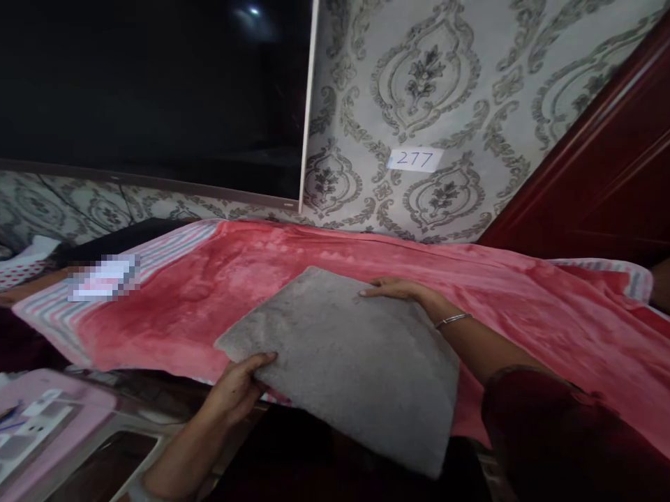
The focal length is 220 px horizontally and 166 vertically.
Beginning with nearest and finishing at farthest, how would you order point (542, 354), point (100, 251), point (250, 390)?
point (250, 390)
point (542, 354)
point (100, 251)

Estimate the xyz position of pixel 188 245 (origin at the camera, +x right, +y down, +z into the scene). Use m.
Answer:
(-0.425, -0.020, 0.623)

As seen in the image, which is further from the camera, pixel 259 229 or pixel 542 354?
pixel 259 229

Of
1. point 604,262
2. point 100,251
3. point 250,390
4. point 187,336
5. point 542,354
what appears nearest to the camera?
point 250,390

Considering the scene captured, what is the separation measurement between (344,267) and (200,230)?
1.678ft

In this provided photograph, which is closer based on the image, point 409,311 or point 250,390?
point 250,390

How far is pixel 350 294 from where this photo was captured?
484 mm

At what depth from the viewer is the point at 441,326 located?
350 millimetres

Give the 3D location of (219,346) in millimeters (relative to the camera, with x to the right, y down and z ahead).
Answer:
(-171, 184, 320)

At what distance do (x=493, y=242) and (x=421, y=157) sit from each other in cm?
45.5

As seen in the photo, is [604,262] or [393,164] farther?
[604,262]

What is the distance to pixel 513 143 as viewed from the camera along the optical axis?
22.56 inches

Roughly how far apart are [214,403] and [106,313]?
32.7 centimetres

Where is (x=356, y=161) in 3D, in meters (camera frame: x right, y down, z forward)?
(0.058, -0.330, 0.635)

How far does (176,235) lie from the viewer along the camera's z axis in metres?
0.679

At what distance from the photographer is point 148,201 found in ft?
2.686

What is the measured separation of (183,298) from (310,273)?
270 mm

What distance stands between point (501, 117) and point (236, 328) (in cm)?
78.6

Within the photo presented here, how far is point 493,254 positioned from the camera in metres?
0.761

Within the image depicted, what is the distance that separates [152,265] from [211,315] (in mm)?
274

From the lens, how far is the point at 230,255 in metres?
0.578

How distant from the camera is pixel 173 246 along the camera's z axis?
61.9 centimetres

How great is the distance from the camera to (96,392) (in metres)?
0.472
